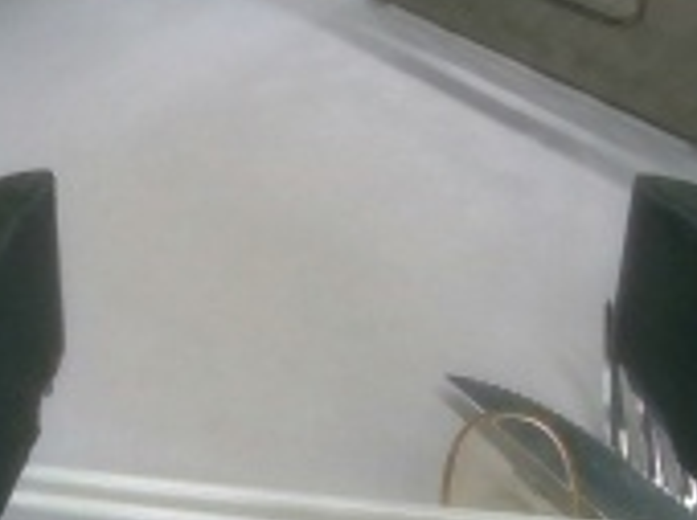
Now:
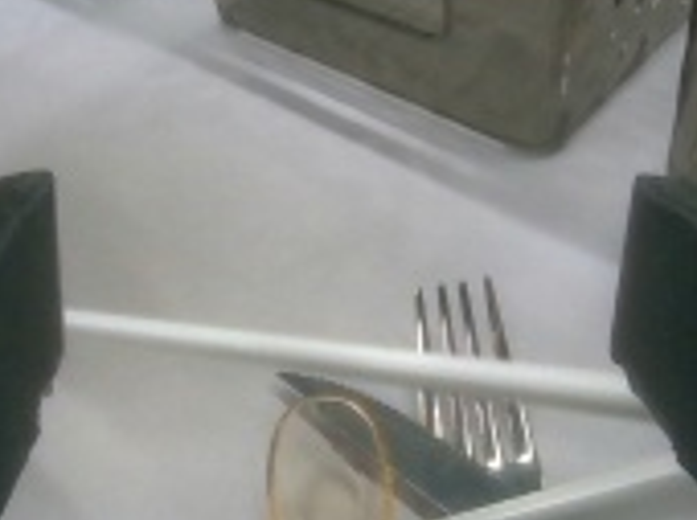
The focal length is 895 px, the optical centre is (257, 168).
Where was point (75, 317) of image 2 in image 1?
[221, 300]
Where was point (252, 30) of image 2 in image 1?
[403, 6]
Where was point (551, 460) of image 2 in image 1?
out of view
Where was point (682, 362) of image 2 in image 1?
on the gripper
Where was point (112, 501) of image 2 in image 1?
[263, 502]
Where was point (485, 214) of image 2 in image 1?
hidden
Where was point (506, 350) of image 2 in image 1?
out of view
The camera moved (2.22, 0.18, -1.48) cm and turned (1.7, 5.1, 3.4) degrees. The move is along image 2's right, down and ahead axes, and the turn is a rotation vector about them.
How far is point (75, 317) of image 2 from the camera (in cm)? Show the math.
In image 1: (221, 300)
Lens distortion: small
Corrected for the turn = (221, 300) rotated by (-1.7, -5.1, -3.4) degrees = (149, 333)
Parallax in x = 149 - 75 = 74 px
Pixels from centre = 149 - 257 = -108 px
Depth = (focal length * move right - pixels from centre * move ahead) / parallax = (895 * 2.22 - (-108) * (-1.48)) / 74 = (1986.9 - 159.84) / 74 = 1827.06 / 74 = 24.7 cm
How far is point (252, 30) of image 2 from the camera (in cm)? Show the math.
In image 1: (403, 6)
Lens distortion: small
Corrected for the turn = (403, 6) rotated by (-1.7, -5.1, -3.4) degrees = (313, 29)
Parallax in x = 313 - 252 = 61 px
Pixels from centre = 313 - 257 = 56 px
Depth = (focal length * move right - pixels from centre * move ahead) / parallax = (895 * 2.22 - 56 * (-1.48)) / 61 = (1986.9 - (-82.88)) / 61 = 2069.78 / 61 = 33.9 cm
